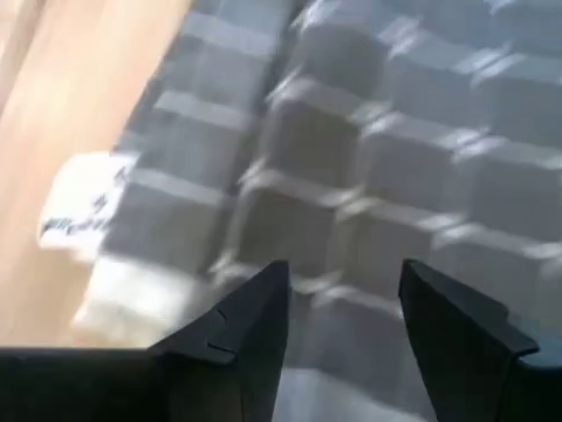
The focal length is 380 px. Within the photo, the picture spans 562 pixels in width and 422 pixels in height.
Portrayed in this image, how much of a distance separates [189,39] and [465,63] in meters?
0.115

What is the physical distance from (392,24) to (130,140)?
119mm

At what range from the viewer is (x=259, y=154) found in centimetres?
14.9

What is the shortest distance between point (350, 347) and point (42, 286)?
0.127m

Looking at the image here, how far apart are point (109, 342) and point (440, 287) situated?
126mm

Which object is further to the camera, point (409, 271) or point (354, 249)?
point (354, 249)

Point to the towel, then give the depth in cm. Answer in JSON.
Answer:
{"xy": [450, 152], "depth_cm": 13.9}

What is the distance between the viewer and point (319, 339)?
0.134 meters

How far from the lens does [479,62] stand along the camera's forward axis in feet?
0.472

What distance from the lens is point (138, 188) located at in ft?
0.513

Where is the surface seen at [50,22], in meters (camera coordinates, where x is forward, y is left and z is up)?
(0.190, 0.112, 0.092)

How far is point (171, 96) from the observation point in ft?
0.531

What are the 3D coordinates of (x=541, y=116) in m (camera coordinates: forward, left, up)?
(0.136, -0.097, 0.035)

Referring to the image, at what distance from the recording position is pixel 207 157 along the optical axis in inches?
6.02

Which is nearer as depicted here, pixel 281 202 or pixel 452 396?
pixel 452 396

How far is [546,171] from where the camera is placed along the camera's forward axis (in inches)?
5.16

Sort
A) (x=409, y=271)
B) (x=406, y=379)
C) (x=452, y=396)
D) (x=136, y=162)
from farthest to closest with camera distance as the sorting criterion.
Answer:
(x=136, y=162)
(x=406, y=379)
(x=409, y=271)
(x=452, y=396)

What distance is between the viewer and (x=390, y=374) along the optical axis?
0.128m
